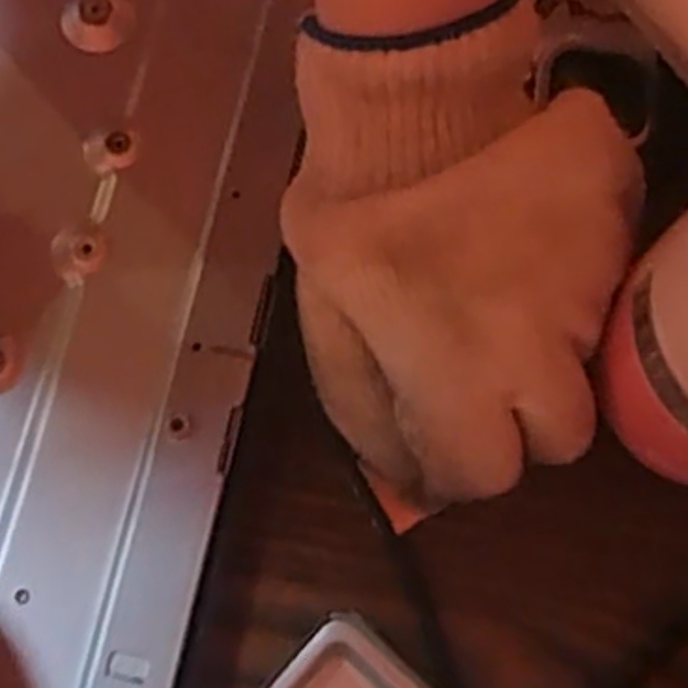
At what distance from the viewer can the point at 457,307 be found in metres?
0.267

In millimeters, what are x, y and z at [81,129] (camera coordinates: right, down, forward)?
(-79, -64, 307)

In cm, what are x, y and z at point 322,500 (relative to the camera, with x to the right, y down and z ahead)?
(-0.7, 4.5, 30.0)

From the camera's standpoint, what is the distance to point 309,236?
0.278 m

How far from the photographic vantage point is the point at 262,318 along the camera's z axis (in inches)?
11.55

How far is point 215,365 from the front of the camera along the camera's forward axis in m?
0.287

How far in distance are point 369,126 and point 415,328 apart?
5.7 cm

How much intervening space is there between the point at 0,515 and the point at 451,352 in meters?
0.126

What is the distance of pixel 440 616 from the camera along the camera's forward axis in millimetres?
292

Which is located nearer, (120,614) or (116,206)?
(120,614)

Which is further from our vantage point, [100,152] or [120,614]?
[100,152]

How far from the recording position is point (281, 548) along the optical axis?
11.67 inches

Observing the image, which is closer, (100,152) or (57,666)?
(57,666)

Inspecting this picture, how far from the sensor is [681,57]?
312mm

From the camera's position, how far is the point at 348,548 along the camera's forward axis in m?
0.298

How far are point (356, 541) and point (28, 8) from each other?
19.0 cm

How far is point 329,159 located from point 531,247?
0.200 ft

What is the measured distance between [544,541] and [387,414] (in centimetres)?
6.2

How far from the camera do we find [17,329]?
0.289m

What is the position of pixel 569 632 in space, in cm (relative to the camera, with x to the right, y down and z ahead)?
(6.2, 8.0, 29.5)

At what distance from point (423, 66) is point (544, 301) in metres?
0.067
